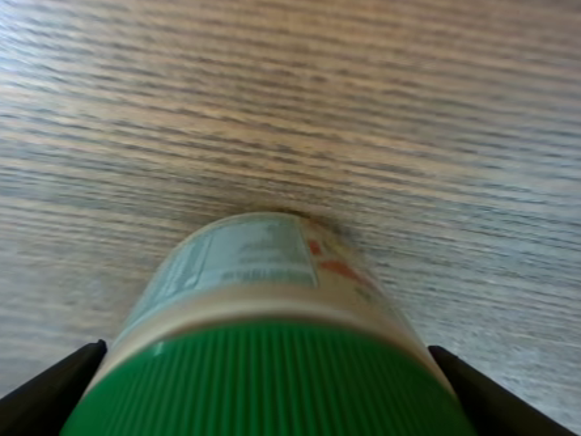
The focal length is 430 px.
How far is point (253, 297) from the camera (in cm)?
6.5
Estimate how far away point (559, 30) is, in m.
0.109
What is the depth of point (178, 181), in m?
0.116
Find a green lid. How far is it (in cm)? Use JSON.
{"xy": [263, 382], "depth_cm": 5.1}
